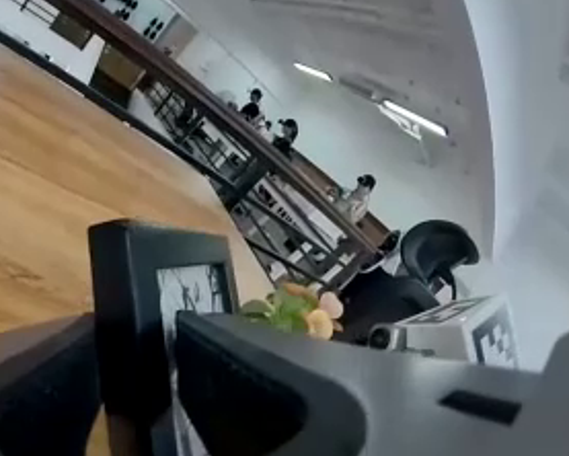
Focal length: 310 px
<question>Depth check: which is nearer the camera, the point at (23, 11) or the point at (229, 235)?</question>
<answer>the point at (229, 235)</answer>
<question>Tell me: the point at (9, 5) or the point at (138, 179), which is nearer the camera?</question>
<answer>the point at (138, 179)</answer>
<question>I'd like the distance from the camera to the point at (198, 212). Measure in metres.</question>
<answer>0.708m</answer>
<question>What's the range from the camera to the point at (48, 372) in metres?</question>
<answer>0.064m</answer>
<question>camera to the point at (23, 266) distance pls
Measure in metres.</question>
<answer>0.206m</answer>
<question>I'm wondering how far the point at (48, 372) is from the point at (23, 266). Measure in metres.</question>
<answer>0.215m</answer>
